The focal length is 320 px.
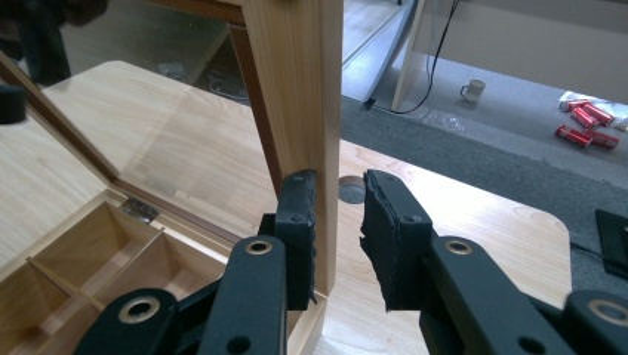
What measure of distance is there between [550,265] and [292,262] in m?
0.383

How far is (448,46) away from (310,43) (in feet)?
5.023

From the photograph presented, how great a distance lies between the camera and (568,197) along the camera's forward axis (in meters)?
1.336

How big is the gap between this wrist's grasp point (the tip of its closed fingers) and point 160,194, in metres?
0.219

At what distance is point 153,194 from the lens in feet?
0.942

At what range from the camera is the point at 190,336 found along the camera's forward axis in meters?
0.061

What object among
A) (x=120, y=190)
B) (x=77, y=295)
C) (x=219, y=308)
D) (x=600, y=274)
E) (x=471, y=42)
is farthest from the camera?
(x=471, y=42)

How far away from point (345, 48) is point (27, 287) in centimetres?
223.9

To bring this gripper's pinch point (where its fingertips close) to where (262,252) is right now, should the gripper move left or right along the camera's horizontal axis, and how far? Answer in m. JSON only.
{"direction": "left", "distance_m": 0.020}

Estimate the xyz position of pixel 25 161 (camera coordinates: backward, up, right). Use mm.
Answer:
(-421, 20, -378)

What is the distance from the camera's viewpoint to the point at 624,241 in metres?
1.178

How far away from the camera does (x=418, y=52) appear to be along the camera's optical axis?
146.3 cm

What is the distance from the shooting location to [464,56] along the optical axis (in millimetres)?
1391

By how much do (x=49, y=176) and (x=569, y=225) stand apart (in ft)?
5.167

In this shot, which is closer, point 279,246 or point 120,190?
point 279,246

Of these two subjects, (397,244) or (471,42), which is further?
(471,42)

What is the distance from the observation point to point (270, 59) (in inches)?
3.47

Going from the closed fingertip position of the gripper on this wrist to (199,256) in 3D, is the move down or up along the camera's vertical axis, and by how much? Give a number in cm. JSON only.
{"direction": "down", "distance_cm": 5.9}

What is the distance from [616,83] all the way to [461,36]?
1.955 ft

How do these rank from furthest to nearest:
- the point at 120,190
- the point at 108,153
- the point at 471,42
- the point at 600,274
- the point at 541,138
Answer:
the point at 541,138 > the point at 471,42 > the point at 600,274 > the point at 120,190 > the point at 108,153

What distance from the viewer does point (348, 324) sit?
0.964 feet

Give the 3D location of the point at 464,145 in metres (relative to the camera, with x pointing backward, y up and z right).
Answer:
(-1.539, 0.152, 0.724)

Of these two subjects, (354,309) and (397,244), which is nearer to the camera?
(397,244)

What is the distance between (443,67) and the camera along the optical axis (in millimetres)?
2092

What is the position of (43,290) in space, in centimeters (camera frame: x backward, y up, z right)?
(-26.6, -9.5, -22.4)

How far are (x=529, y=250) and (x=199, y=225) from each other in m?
0.352

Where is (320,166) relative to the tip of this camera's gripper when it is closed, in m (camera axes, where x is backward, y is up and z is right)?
(-0.008, 0.011, -0.006)
